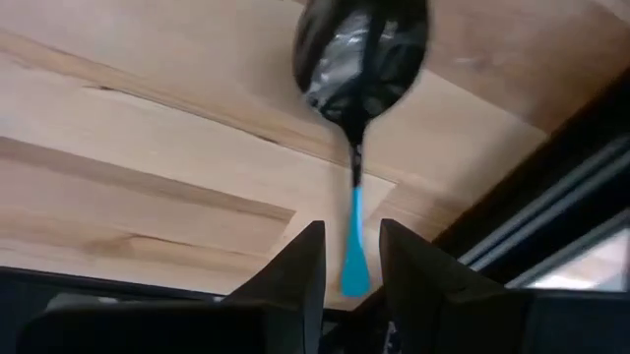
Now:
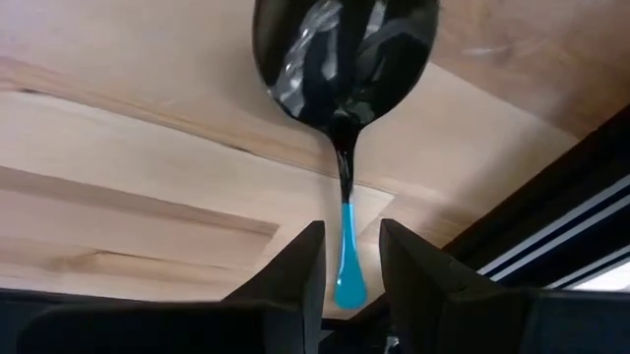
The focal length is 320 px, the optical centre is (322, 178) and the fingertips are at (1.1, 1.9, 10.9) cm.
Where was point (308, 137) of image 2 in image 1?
[325, 130]
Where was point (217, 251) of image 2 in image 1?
[237, 236]
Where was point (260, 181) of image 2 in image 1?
[282, 169]
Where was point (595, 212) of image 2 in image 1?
[562, 200]
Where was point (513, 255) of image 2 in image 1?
[497, 239]
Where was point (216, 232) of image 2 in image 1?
[238, 217]
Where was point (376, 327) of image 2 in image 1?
[378, 319]
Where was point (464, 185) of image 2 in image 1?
[455, 175]
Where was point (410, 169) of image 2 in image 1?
[409, 159]
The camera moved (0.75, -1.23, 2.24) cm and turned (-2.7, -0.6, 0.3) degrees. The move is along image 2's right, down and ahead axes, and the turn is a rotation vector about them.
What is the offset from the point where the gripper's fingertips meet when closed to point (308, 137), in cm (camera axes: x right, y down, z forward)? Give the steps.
Same point in image 1: (325, 130)
Lens distortion: small
With the camera's turn undone = (325, 130) rotated by (2.7, 0.6, -0.3) degrees = (328, 114)
Parallax in y = 114 − 137 = -23 px
Pixels from centre = 114 − 178 = -64 px
Depth = (focal length × move down − pixels from centre × move ahead) ÷ parallax = (320 × (-1.23) − (-64) × 2.24) ÷ (-23) = (-393.6 − (-143.36)) ÷ (-23) = -250.24 ÷ (-23) = 10.9 cm
Right of the camera = (x − centre x) × depth ÷ focal length = (308 − 322) × 10.9 ÷ 320 = -0.5 cm
Down from the camera = (y − centre y) × depth ÷ focal length = (137 − 178) × 10.9 ÷ 320 = -1.4 cm
From the fingertips = (right, down, depth) − fingertips = (-0.5, -1.4, 10.9) − (1.1, 1.9, 10.9) = (-1.6, -3.3, 0.0) cm
Would closing now pinch that exact spot? no
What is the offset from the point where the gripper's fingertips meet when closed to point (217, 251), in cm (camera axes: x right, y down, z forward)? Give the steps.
Same point in image 1: (237, 236)
Lens distortion: small
With the camera's turn undone = (237, 236) rotated by (2.7, 0.6, -0.3) degrees = (241, 221)
Parallax in y = 221 − 251 = -30 px
Pixels from centre = 221 − 178 = 43 px
Depth = (focal length × move down − pixels from centre × move ahead) ÷ parallax = (320 × (-1.23) − 43 × 2.24) ÷ (-30) = (-393.6 − 96.32) ÷ (-30) = -489.92 ÷ (-30) = 16.3 cm
Right of the camera = (x − centre x) × depth ÷ focal length = (217 − 322) × 16.3 ÷ 320 = -5.3 cm
Down from the camera = (y − centre y) × depth ÷ focal length = (251 − 178) × 16.3 ÷ 320 = 3.7 cm
From the fingertips = (right, down, depth) − fingertips = (-5.3, 3.7, 16.3) − (1.1, 1.9, 10.9) = (-6.4, 1.8, 5.4) cm
Would closing now pinch that exact spot? no
